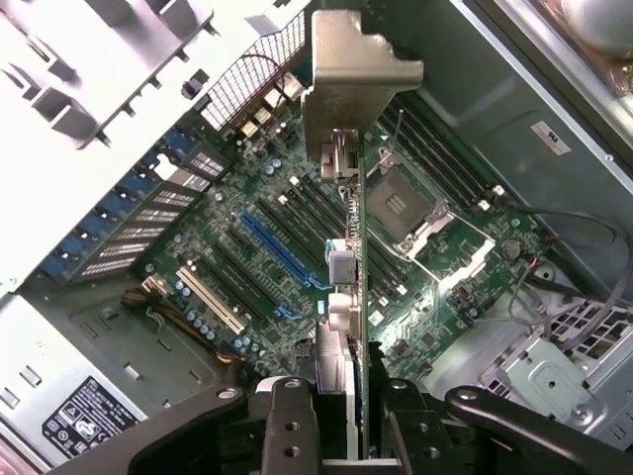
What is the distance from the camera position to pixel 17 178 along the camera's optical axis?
1.325 feet

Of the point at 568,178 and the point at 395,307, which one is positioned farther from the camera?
the point at 395,307

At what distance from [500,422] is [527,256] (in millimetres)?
351

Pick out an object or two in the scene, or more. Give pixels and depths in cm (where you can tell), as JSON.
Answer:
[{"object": "gpu", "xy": [358, 248]}, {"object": "motherboard", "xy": [248, 268], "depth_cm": 39.2}]

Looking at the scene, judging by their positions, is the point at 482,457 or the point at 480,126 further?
the point at 480,126

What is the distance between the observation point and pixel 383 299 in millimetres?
372

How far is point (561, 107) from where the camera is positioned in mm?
243

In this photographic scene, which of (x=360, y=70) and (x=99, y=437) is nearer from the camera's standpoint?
(x=360, y=70)

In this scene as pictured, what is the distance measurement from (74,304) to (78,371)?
55mm

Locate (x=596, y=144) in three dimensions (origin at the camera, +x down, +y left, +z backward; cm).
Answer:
(-6.2, -17.9, -24.5)

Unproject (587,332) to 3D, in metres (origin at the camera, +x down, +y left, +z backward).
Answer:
(0.074, -0.224, -0.316)

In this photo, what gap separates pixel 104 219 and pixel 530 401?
14.37 inches

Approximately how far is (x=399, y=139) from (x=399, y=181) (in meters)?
0.042

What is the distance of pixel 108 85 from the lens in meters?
0.398

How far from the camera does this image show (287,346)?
39.3cm

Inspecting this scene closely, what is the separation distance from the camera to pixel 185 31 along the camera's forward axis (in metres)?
0.395

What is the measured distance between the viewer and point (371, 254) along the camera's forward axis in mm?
390

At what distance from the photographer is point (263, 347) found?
0.394 m
